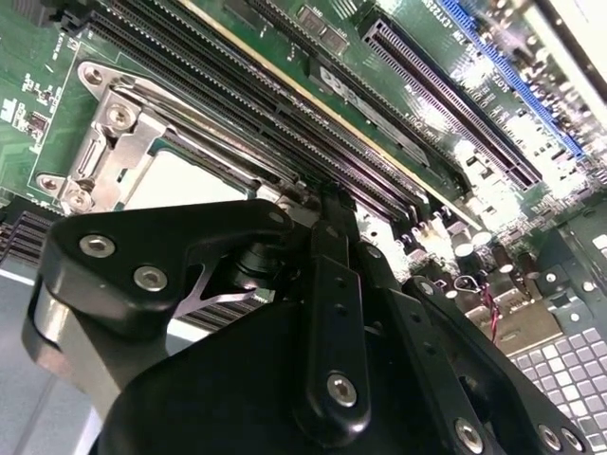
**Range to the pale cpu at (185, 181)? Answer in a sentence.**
The pale cpu at (185, 181) is at a depth of 14.4 centimetres.

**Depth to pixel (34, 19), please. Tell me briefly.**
The depth at pixel (34, 19) is 9.4 centimetres.

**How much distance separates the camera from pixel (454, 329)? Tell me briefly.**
Pixel (454, 329) has a depth from the camera of 10.3 centimetres.

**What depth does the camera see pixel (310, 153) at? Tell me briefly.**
The depth at pixel (310, 153) is 14.1 centimetres.

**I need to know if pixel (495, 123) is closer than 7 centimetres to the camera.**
no

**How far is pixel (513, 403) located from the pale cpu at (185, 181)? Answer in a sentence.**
In the real scene, pixel (513, 403) and the pale cpu at (185, 181) are separated by 12.4 centimetres, point to point.

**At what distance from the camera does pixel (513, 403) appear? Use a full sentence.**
The distance between the camera and pixel (513, 403) comes out to 8.3 centimetres.

